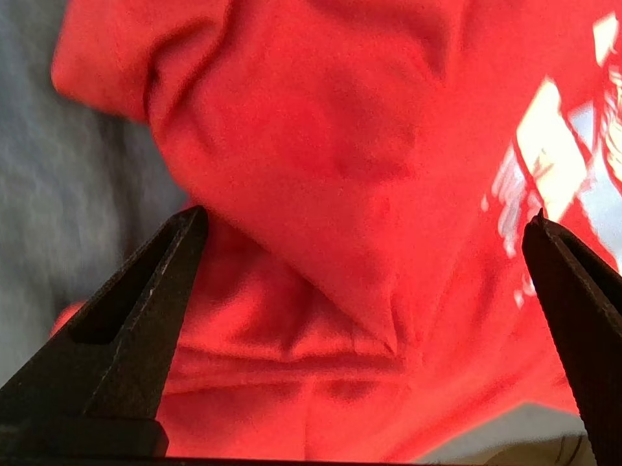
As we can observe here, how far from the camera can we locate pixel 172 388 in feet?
0.428

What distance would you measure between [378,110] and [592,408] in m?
0.090

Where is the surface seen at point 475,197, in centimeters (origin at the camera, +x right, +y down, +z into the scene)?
(5.9, -1.3, 14.7)

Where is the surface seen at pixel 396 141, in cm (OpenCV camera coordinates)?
(2.6, -2.7, 12.4)

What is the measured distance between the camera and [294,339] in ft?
0.436

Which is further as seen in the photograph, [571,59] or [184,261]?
[571,59]

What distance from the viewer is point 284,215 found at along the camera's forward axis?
0.400 ft

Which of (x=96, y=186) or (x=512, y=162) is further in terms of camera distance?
(x=512, y=162)

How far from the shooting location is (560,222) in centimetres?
17.8

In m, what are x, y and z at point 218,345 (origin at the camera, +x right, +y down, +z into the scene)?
(-0.028, 0.034, 0.126)

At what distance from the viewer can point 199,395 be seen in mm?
138

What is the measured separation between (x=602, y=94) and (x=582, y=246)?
113mm

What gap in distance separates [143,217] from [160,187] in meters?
0.010

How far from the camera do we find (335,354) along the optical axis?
14.0 centimetres

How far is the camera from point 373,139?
0.123m

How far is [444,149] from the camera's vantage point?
0.440 ft

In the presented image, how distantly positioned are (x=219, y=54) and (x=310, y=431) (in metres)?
0.128

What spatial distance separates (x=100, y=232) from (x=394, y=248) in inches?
3.47

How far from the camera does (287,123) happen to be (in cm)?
11.8

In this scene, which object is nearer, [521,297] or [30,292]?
[30,292]
